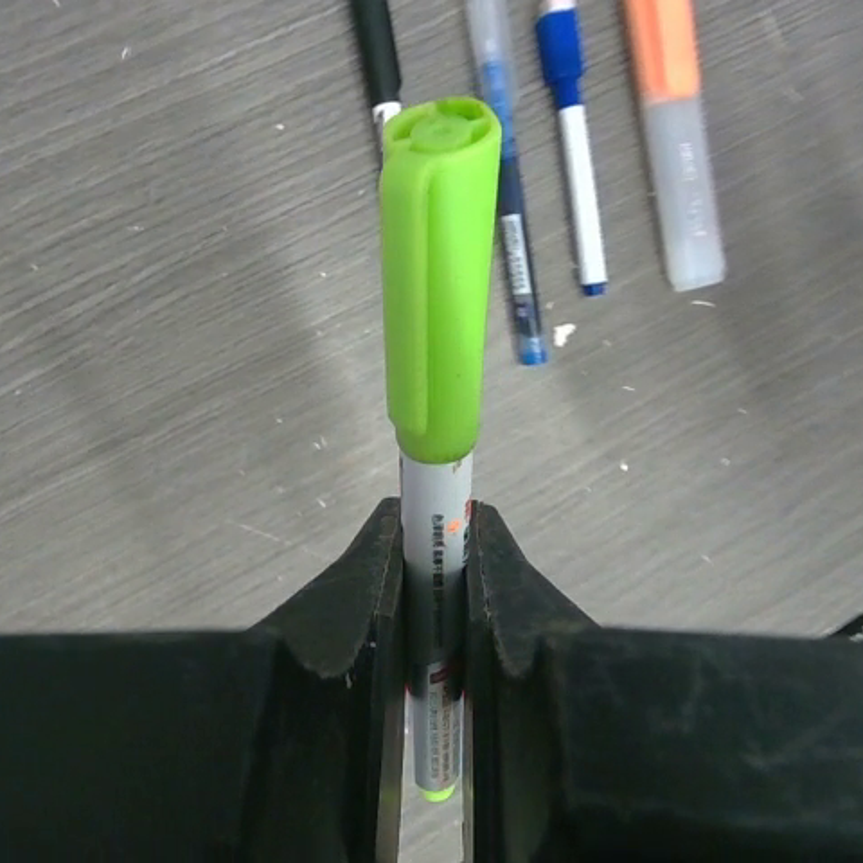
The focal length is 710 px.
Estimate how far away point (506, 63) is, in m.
0.257
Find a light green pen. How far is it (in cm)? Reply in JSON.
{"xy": [443, 144], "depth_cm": 6.8}
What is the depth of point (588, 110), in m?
0.274
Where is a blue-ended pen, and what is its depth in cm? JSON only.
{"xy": [495, 88], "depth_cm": 25.6}
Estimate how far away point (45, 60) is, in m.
0.228
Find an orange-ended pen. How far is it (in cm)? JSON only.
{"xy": [662, 26], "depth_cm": 25.9}
